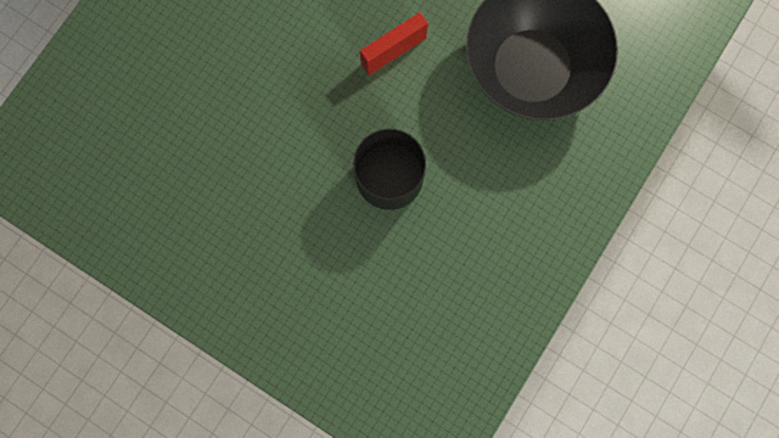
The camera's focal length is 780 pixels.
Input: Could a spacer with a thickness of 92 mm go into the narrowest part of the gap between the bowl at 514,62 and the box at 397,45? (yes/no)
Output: no
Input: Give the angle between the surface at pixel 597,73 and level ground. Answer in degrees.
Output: approx. 57°
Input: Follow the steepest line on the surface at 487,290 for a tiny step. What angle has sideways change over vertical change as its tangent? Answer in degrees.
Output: approx. 90°
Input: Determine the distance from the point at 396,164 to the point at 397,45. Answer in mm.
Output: approx. 139 mm
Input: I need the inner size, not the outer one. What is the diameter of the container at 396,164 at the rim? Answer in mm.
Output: approx. 77 mm
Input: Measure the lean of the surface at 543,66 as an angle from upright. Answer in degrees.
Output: approx. 90°
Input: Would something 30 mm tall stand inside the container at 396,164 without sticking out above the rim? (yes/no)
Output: yes
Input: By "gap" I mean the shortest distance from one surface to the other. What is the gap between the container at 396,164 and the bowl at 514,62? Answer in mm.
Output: approx. 93 mm
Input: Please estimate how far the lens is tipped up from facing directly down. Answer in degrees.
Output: approx. 10°
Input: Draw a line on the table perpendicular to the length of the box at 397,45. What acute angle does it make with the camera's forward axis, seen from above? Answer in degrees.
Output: approx. 34°
